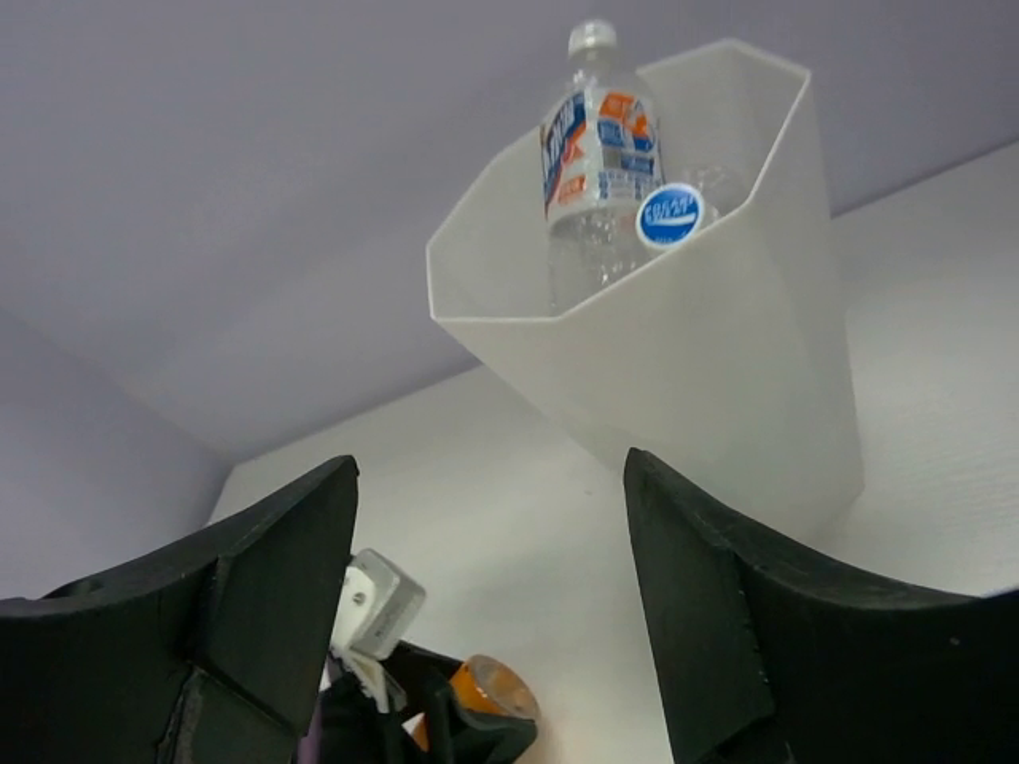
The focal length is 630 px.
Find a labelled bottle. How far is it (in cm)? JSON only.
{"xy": [596, 147], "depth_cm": 35.1}
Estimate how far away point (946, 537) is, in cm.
38.7
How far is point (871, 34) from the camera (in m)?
0.505
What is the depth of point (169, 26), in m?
0.547
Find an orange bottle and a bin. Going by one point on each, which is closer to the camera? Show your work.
Orange bottle: pixel (488, 694), depth ≈ 39.7 cm
Bin: pixel (717, 366), depth ≈ 29.3 cm
Compare the depths: 29.3 < 39.7
Closer to the camera: bin
